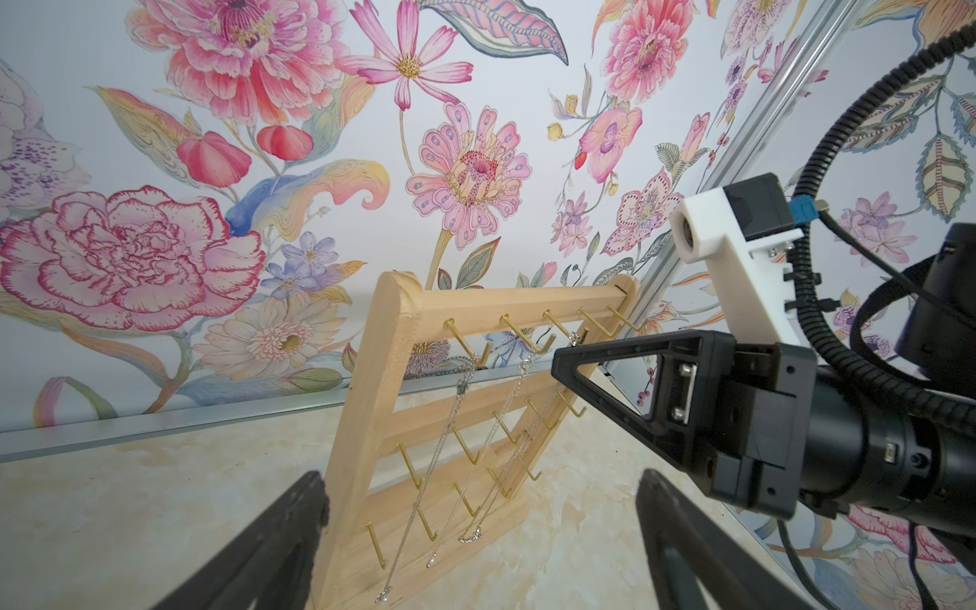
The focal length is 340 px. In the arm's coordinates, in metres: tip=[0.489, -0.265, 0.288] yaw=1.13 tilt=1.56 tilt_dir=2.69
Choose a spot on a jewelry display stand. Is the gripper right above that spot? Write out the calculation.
Jewelry display stand: at (415, 314)
Going straight down, the gripper lands: below the picture
Offset right in the picture: about -0.032 m
Offset up in the picture: about 0.066 m
Picture right, in the arm's axes = (cos(yaw), sin(yaw)) = (cos(1.13), sin(1.13)) = (0.427, 0.904)
Picture up, in the arm's axes = (-sin(yaw), cos(yaw)) = (-0.904, 0.427)
Move = offset right * picture right + offset up * picture up = -0.032 * (0.427, 0.904) + 0.066 * (-0.904, 0.427) = (-0.073, -0.001) m
Goal = tip + move = (0.489, -0.265) + (-0.073, -0.001) = (0.416, -0.266) m
Distance to move = sqrt((-0.073)^2 + (-0.001)^2) = 0.073 m
Lined up (within 0.02 m)? 0.073 >= 0.02, so no
